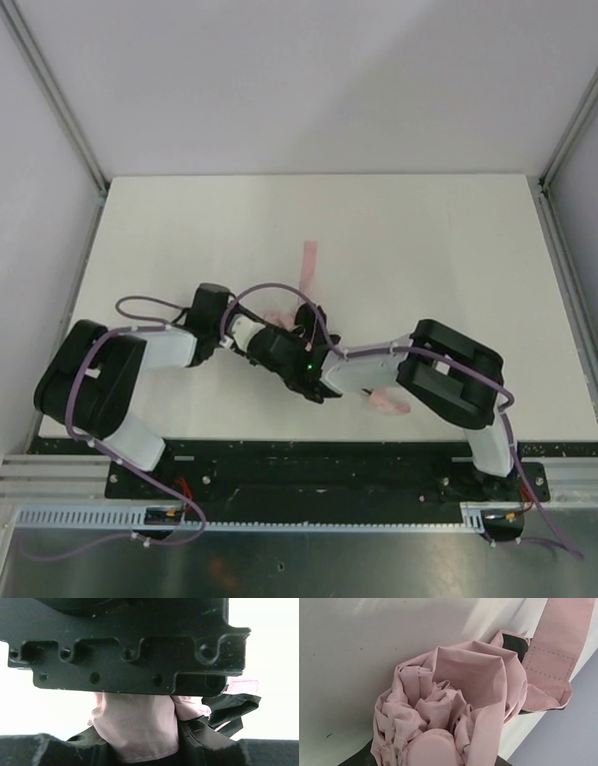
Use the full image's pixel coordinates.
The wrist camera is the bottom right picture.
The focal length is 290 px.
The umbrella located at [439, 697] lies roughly 1.8in from the fingertips.
